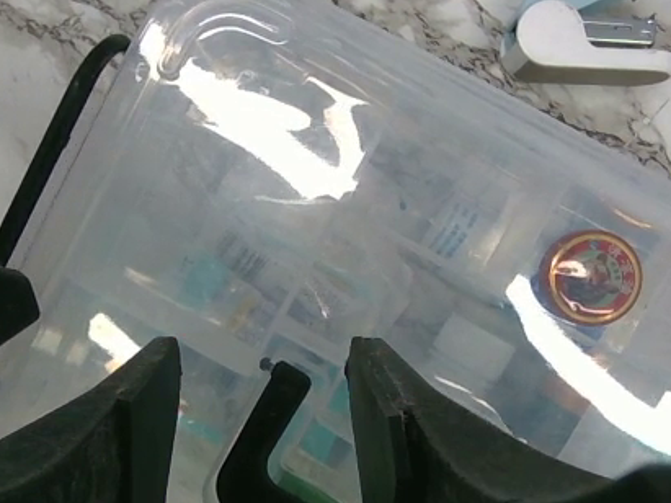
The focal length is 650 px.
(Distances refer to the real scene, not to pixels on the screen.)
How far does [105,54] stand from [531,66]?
0.172 meters

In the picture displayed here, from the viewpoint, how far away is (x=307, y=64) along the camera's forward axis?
151 mm

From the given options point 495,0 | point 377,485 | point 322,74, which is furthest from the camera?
point 495,0

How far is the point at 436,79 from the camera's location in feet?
0.496

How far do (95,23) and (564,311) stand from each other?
23.3cm

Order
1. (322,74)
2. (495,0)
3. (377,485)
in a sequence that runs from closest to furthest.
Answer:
(377,485)
(322,74)
(495,0)

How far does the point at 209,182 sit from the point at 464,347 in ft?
0.240

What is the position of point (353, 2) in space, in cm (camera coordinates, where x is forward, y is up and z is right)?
(28.1, 10.7, 0.7)

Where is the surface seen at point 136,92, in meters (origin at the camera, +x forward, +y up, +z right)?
(0.151, 0.038, -0.047)

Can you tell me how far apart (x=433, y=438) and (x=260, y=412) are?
0.075m

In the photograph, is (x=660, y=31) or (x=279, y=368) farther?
(x=660, y=31)

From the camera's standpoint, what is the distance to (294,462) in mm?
158

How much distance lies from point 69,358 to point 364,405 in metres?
0.082

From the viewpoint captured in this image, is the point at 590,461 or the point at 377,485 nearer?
the point at 377,485

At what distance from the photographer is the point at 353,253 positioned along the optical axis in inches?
6.10

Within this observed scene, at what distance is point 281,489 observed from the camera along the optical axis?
0.514 ft

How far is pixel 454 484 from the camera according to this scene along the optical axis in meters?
0.068

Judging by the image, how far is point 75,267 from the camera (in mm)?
154

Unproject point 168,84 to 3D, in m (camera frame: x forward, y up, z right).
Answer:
(0.151, 0.040, -0.039)

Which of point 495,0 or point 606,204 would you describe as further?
point 495,0

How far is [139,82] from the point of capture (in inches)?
5.95

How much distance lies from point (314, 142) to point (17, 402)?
0.324 ft

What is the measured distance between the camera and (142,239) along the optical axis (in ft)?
0.504
